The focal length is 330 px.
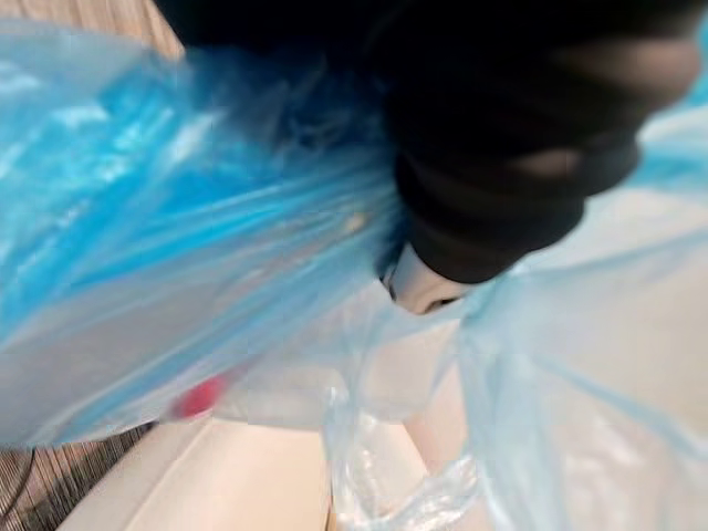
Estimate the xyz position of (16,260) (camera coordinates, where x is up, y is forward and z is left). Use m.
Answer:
(0.007, 0.158, 0.166)

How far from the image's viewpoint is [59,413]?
236 mm

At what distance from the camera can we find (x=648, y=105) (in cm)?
12.3

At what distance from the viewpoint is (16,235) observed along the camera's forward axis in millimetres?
157

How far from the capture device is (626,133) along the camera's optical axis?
0.136 meters

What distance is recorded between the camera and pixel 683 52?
0.360 feet

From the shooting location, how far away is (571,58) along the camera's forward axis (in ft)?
0.368

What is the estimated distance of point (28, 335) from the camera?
0.177 metres

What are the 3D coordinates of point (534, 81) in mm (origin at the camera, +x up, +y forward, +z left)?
(69, 121, -61)

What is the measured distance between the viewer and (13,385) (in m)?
0.200

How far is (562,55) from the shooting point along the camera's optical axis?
0.113m

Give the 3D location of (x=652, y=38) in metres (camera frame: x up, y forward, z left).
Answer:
(0.076, 0.106, -0.092)
